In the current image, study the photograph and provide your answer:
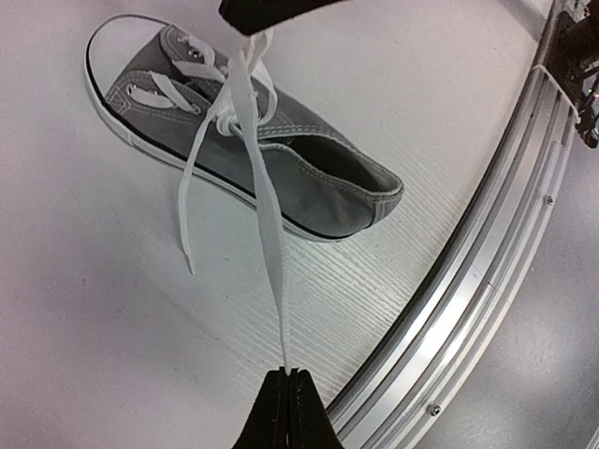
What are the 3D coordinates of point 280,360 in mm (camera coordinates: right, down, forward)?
(-8, 107, 225)

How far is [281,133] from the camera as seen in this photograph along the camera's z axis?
0.594 feet

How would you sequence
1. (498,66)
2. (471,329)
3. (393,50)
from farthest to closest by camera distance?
1. (498,66)
2. (393,50)
3. (471,329)

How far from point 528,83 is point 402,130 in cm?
21.6

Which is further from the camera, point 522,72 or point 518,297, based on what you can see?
point 522,72

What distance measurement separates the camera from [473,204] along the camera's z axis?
260mm

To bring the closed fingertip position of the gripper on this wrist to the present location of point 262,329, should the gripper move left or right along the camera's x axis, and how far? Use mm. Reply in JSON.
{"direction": "left", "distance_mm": 22}

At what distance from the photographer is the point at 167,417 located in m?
0.206

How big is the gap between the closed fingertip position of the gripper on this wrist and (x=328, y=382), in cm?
15.9

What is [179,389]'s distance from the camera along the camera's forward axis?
21.0 cm

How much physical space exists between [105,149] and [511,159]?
0.367 m

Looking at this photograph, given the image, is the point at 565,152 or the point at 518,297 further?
the point at 565,152

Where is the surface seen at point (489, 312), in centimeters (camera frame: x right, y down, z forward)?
(18.0, 8.6, 24.4)

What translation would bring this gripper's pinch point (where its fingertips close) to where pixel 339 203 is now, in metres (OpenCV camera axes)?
(0.029, -0.061, 0.098)

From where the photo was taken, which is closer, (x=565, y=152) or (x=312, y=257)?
(x=312, y=257)

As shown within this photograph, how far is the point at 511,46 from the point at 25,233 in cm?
55.6

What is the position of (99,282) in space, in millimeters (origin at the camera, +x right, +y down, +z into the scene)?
(-144, 47, 207)

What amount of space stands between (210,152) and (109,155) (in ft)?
0.298

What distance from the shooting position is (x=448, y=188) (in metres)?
0.260

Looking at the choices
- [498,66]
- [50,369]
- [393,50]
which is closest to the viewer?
[50,369]

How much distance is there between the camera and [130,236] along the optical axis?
0.214m

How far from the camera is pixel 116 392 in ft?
0.658

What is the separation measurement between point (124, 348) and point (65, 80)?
0.229m

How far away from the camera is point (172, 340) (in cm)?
21.3

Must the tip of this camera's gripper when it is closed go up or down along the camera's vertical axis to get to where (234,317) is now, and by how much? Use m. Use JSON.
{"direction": "down", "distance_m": 0.020}

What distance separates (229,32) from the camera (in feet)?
0.779

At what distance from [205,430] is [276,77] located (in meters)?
0.291
